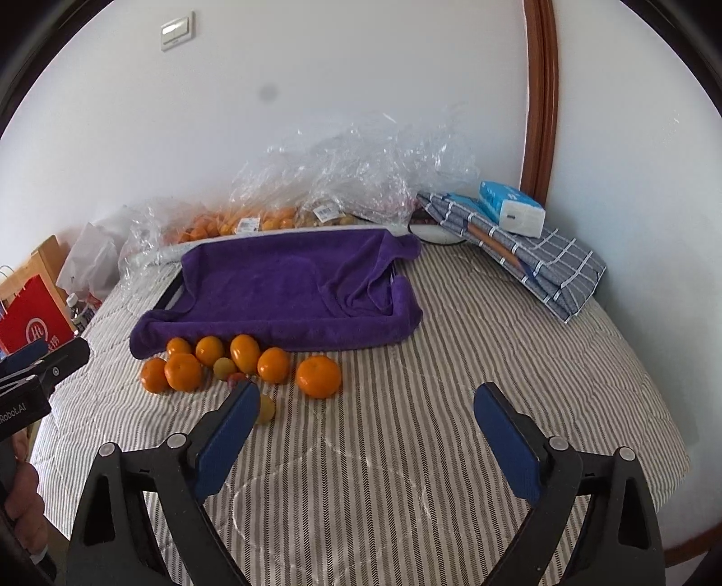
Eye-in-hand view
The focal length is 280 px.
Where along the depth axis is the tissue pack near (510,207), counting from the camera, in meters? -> 0.401
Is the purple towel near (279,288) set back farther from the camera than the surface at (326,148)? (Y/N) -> N
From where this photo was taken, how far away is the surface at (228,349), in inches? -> 10.9
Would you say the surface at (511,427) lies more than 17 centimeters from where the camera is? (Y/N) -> N
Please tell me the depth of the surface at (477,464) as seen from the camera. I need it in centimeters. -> 19.1
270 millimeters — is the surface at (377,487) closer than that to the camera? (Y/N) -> Y
